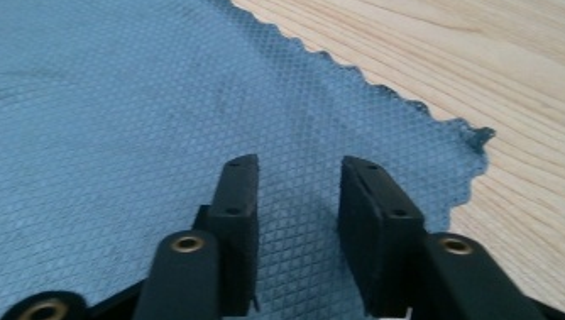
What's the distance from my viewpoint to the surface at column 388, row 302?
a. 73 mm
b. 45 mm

a

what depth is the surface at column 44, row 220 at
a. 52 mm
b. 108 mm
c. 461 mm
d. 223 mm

b

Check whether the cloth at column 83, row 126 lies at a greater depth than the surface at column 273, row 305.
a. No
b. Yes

b

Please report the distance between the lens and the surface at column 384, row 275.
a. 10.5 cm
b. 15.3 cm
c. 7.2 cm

c

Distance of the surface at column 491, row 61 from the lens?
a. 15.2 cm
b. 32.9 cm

a

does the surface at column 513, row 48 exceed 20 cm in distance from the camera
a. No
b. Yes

a

